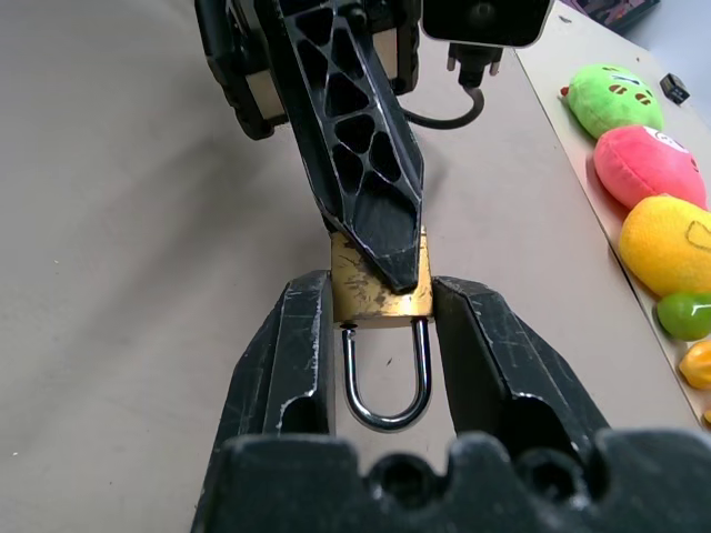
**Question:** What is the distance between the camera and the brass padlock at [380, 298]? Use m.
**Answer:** Roughly 0.103 metres from the viewpoint.

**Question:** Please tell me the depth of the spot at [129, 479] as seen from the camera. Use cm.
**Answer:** Around 11.7 centimetres.

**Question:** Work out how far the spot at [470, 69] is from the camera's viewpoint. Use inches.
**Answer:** About 6.9 inches from the camera.

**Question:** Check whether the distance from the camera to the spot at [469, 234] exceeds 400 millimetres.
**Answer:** No.

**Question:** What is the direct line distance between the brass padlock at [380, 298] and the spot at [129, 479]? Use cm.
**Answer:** Roughly 8.5 centimetres in a straight line.

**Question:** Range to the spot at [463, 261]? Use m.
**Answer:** About 0.230 metres.

